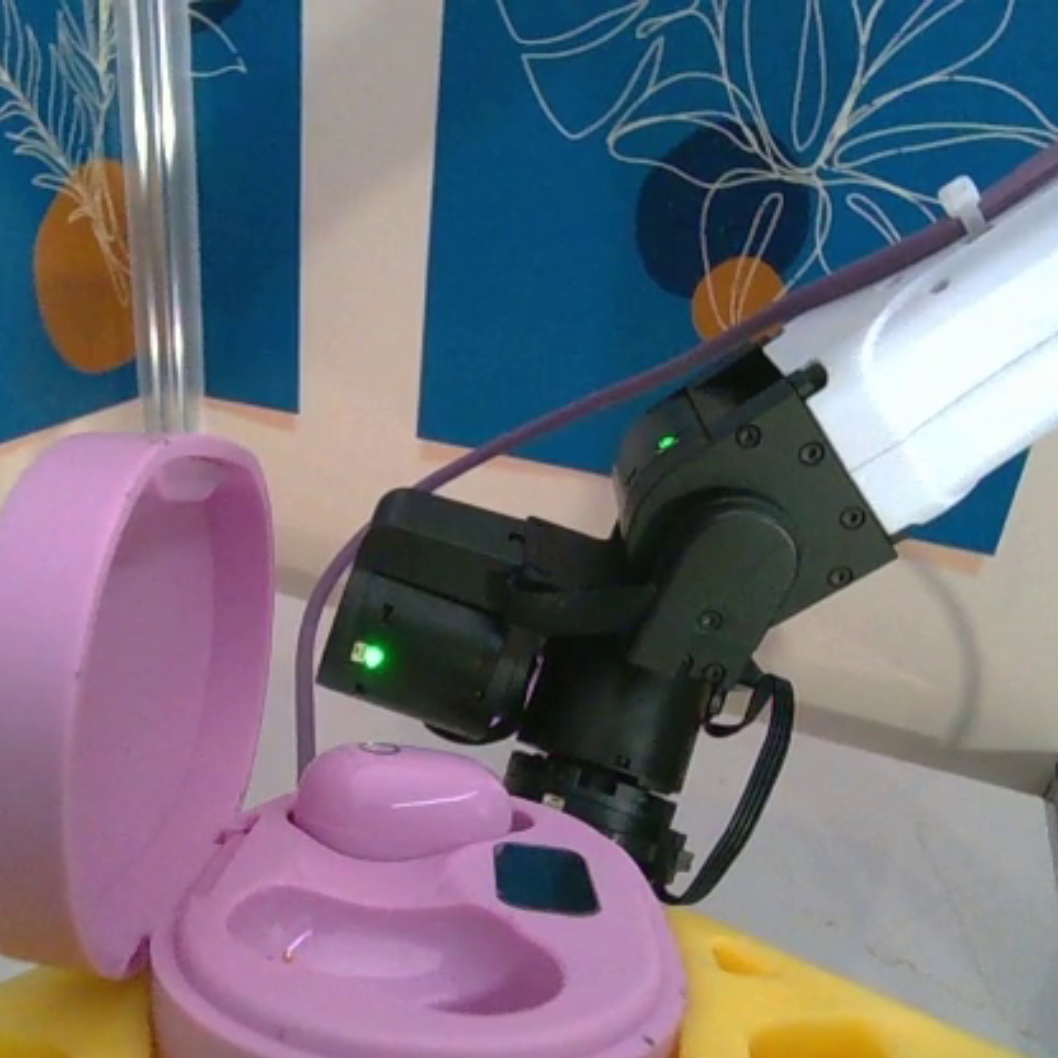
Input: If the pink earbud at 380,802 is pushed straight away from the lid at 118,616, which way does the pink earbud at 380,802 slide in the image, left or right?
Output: Right.
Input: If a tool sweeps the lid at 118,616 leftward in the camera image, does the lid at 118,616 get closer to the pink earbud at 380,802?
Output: No.
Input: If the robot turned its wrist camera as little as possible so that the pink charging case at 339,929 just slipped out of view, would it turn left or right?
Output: Right.
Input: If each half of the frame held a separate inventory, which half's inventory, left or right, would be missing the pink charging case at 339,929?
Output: Right.
